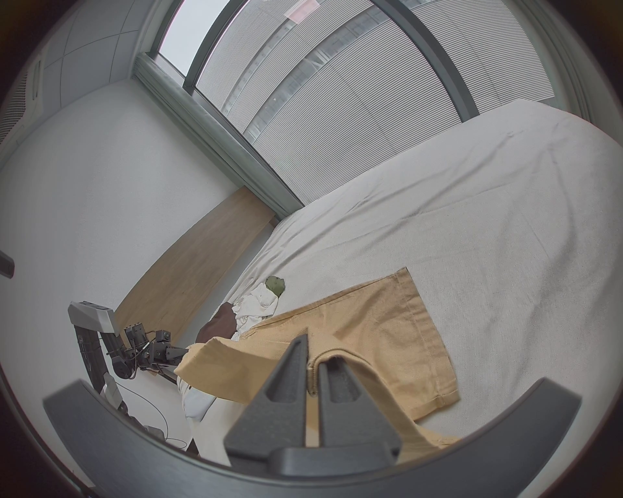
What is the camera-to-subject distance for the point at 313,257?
1.929ft

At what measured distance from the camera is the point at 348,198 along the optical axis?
79.3 cm

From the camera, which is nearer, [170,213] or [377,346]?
[377,346]

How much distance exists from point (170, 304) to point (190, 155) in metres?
1.188

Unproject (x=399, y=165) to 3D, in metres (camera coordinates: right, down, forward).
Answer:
(0.405, -0.389, 0.665)

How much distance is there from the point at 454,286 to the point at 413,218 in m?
0.219

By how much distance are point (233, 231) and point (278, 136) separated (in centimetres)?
80.0

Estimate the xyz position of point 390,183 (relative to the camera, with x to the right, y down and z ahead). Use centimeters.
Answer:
(31.0, -26.0, 59.2)

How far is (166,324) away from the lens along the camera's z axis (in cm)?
73.0

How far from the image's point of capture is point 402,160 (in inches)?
26.93

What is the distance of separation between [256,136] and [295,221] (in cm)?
77.5

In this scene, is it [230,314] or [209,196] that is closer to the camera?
[230,314]

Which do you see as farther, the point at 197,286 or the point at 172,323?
the point at 197,286

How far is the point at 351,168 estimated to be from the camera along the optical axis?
43.19 inches

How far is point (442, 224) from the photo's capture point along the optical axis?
0.966ft

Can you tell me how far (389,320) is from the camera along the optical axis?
0.806ft

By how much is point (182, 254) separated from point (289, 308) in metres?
0.896

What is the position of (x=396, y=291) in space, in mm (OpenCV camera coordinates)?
(148, 73, 270)

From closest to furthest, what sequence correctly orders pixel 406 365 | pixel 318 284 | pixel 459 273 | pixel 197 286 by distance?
pixel 406 365 < pixel 459 273 < pixel 318 284 < pixel 197 286

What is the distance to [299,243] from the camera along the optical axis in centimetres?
77.9

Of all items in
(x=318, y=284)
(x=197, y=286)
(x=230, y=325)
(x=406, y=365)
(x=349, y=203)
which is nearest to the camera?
(x=406, y=365)

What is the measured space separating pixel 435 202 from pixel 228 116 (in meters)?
1.598

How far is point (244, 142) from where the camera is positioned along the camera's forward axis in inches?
46.61
